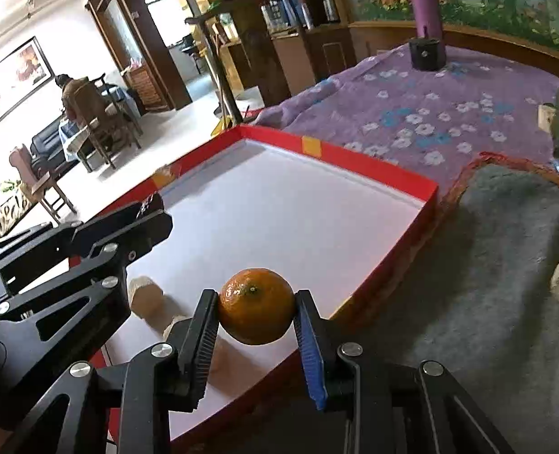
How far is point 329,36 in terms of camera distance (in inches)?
48.18

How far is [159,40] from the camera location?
9.311 ft

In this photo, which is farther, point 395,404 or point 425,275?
point 425,275

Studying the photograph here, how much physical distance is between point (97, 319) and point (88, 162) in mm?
3737

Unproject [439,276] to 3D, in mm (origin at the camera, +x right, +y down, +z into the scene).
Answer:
(101, 31, 153)

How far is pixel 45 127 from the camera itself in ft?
10.23

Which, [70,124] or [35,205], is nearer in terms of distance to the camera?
[70,124]

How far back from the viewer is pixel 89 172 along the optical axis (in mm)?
2865

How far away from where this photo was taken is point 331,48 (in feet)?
4.16

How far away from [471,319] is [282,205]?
174 mm

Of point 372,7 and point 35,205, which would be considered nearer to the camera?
point 372,7

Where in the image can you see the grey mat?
[495, 276]

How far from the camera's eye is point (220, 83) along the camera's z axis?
1000 mm

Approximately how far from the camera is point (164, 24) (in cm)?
348.1

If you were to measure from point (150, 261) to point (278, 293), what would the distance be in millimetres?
162

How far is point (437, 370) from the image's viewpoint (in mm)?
66

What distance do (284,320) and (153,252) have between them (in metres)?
0.17

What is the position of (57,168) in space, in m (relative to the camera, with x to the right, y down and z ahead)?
(-3.299, -0.885, 3.121)

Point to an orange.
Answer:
[256,306]
